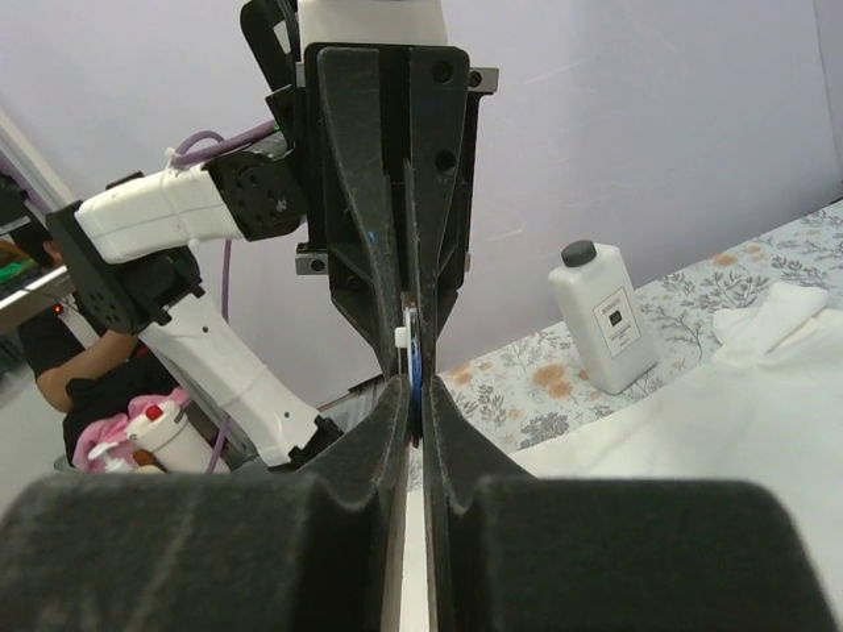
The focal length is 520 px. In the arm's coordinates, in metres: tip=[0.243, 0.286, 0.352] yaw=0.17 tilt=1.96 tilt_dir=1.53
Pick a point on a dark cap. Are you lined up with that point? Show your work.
Dark cap: pixel (577, 253)
Going straight down, the gripper lands at: (417, 388)
Error right in the image ≈ 0.110 m
Error up in the image ≈ 0.398 m
Image right, in the arm's axes = (cos(yaw), sin(yaw)) = (cos(0.17), sin(0.17)) = (0.986, 0.169)
Image up, in the arm's axes = (-sin(yaw), cos(yaw)) = (-0.169, 0.986)
Move = error right × image right + error up × image up = 0.110 × (0.986, 0.169) + 0.398 × (-0.169, 0.986) = (0.041, 0.411) m
Target = tip + move = (0.243, 0.286) + (0.041, 0.411) = (0.284, 0.697) m
Length of the move = √(0.041² + 0.411²) = 0.413 m
Lined up (within 0.02 m)? 0.413 ≥ 0.02, so no
